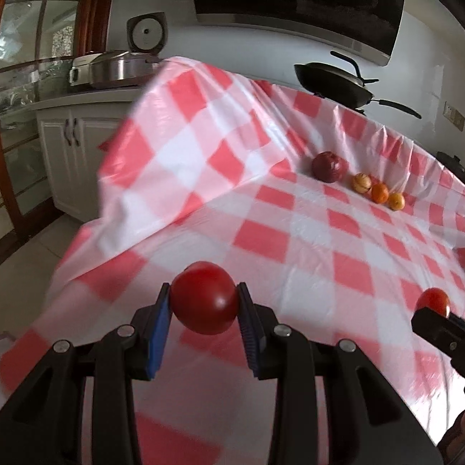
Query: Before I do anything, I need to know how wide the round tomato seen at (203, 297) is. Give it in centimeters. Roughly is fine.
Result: 3 centimeters.
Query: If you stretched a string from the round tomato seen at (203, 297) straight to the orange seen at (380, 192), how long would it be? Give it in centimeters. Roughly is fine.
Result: 46 centimeters.
